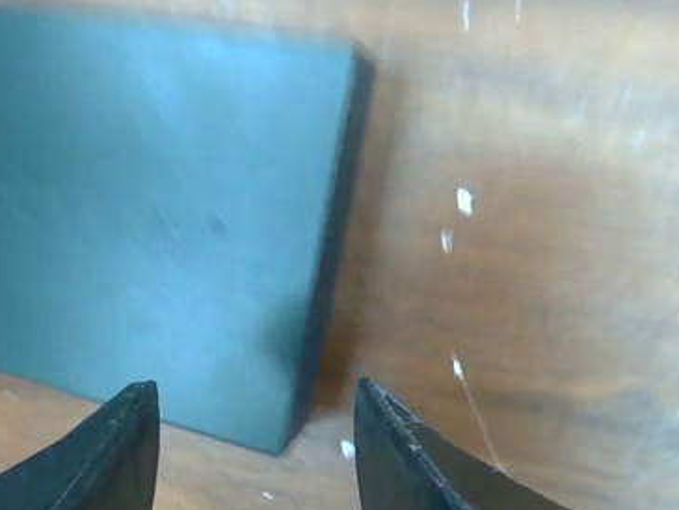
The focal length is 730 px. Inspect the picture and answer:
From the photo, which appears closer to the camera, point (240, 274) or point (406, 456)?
point (406, 456)

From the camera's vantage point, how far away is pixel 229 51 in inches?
6.78

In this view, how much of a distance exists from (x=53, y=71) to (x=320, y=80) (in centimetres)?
7.1

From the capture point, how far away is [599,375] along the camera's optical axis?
0.606 ft

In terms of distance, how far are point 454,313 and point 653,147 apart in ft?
0.195

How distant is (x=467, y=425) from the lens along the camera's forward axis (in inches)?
7.60

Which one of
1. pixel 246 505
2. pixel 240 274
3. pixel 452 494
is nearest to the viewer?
pixel 452 494

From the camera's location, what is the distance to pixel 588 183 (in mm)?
182

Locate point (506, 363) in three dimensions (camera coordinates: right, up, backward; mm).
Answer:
(42, -28, -190)

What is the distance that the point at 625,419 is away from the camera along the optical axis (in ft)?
0.605

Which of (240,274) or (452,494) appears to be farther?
(240,274)

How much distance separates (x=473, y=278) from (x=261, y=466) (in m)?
0.081

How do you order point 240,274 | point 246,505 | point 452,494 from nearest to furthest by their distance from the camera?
point 452,494
point 240,274
point 246,505

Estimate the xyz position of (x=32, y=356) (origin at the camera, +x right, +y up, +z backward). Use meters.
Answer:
(-0.085, -0.028, -0.194)

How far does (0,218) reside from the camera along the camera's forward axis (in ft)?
0.627

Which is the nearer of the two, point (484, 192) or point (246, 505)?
point (484, 192)

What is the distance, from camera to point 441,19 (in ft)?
0.610

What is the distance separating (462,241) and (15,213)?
0.118 m

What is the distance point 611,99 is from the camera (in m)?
0.179

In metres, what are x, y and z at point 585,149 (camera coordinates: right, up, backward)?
(0.057, 0.024, -0.181)

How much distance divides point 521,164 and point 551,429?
0.218ft

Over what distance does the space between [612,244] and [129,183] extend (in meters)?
0.118

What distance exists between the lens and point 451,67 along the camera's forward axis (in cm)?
18.6
